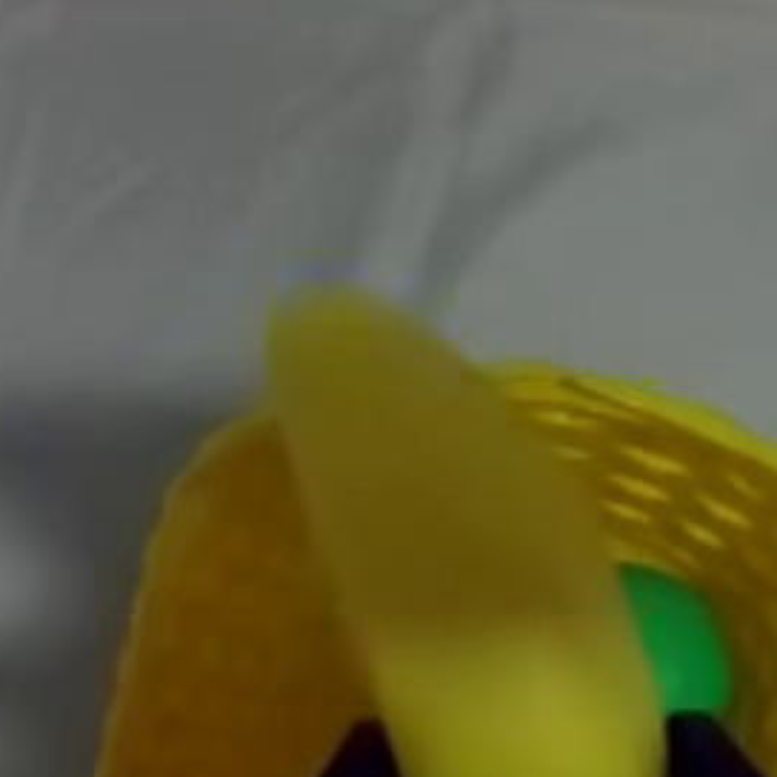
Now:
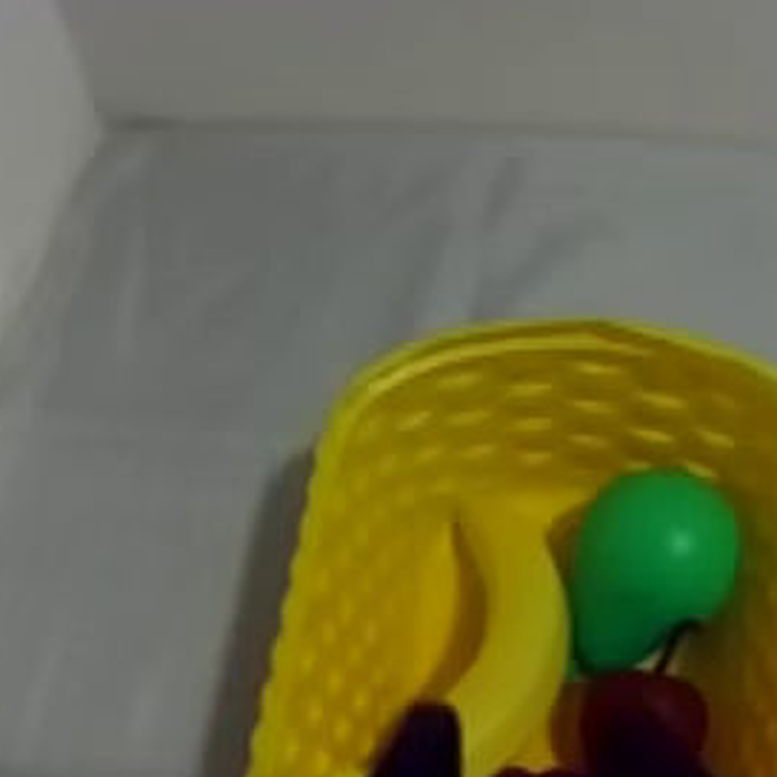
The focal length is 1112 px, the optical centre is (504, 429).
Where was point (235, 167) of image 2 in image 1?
[156, 25]
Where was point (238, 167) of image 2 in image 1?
[159, 26]
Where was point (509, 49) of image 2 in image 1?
out of view
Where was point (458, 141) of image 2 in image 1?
out of view
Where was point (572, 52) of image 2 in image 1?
out of view
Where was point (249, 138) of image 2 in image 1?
out of view
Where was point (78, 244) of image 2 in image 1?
out of view
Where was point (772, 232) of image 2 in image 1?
out of view
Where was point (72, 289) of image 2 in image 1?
out of view
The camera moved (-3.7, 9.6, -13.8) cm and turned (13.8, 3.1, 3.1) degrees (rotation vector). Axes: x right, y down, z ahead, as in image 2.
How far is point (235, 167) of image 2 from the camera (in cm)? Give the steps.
Match in image 1: (156, 25)
Lens distortion: too large to triangulate
Depth: about 64.2 cm
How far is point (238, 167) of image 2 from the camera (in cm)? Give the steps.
Match in image 1: (159, 26)
Lens distortion: too large to triangulate
Depth: about 64.0 cm
